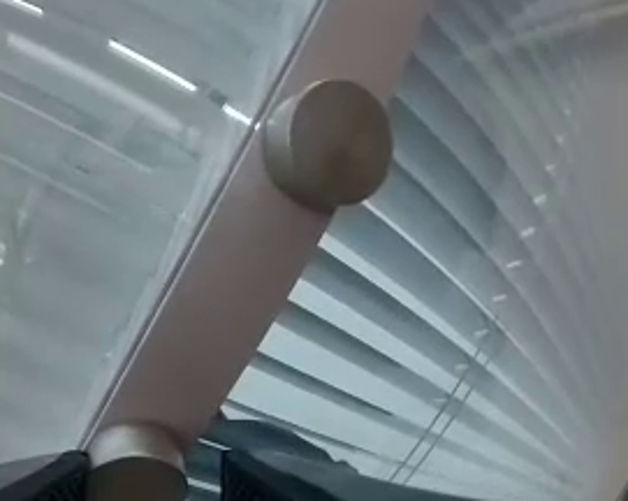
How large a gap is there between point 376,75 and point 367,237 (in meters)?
0.080

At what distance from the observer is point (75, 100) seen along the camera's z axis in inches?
3.90

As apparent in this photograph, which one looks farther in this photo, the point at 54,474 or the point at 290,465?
the point at 290,465

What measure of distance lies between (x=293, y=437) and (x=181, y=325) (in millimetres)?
117

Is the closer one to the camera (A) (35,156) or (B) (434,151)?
(A) (35,156)

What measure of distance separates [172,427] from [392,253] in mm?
132

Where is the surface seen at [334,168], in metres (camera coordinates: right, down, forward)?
(0.006, -0.020, 0.092)

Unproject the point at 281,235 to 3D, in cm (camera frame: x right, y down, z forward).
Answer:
(-0.9, -0.4, 10.0)

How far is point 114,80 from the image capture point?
10.5cm

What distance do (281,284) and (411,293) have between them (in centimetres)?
11.1

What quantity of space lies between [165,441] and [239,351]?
0.034m

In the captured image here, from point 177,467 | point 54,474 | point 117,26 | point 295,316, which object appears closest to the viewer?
point 54,474

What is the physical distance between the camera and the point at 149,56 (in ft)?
0.362

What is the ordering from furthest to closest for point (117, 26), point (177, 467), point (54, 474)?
1. point (117, 26)
2. point (177, 467)
3. point (54, 474)

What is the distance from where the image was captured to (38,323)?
3.92 inches

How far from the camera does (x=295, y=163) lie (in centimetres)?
8.8

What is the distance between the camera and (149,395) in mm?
85

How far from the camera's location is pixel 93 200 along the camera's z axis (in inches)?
4.18

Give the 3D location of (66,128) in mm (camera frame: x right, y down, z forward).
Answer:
(-82, -46, 98)

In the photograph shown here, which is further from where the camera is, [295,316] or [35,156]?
[295,316]

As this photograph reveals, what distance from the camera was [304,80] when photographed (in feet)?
0.313

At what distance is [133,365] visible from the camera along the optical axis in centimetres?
8.3

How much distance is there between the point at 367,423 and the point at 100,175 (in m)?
0.188
